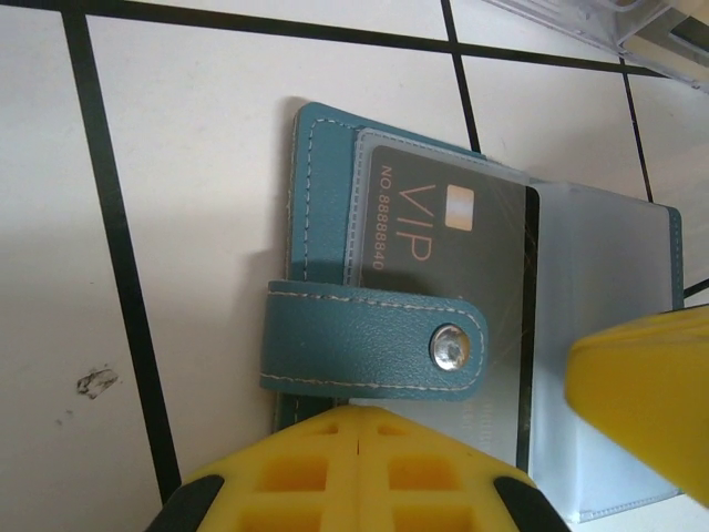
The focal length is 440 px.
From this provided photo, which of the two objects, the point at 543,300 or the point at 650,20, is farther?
the point at 650,20

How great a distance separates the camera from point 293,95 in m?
0.102

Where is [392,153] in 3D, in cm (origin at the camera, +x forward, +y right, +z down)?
(10.5, 1.0, -2.8)

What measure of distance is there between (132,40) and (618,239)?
14.2 centimetres

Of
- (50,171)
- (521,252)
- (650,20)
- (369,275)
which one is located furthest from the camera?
(650,20)

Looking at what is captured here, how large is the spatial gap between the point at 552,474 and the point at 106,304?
0.382 ft

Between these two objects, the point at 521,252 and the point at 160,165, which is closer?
the point at 160,165

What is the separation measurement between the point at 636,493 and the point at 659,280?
0.068 metres

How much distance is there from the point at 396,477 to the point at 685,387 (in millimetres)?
57

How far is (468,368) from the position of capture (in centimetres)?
9.2

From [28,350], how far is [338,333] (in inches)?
2.08

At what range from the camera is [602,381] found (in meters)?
0.095

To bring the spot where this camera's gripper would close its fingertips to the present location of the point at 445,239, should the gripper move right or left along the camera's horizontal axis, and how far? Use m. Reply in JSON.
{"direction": "right", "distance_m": 0.022}

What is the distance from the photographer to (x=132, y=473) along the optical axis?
78 mm

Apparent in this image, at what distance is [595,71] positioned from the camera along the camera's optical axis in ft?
0.562

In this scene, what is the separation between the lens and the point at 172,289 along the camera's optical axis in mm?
85

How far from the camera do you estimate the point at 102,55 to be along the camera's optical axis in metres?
0.083

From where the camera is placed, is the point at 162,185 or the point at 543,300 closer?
the point at 162,185

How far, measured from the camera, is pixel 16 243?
73mm

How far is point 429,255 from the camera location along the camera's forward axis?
105 mm

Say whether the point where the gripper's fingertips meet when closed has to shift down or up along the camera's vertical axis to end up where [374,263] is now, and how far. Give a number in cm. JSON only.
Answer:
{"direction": "up", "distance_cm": 3.5}

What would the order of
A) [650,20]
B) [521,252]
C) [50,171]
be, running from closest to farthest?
[50,171]
[521,252]
[650,20]

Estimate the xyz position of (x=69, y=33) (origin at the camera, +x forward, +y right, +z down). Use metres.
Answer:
(0.080, -0.052, -0.043)

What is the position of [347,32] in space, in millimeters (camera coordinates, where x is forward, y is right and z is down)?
(112, -1, -61)

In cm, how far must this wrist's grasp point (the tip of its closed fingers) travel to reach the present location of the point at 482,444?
3.4

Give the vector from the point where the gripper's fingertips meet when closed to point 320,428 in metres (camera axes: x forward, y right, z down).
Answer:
(-0.013, -0.007, -0.005)
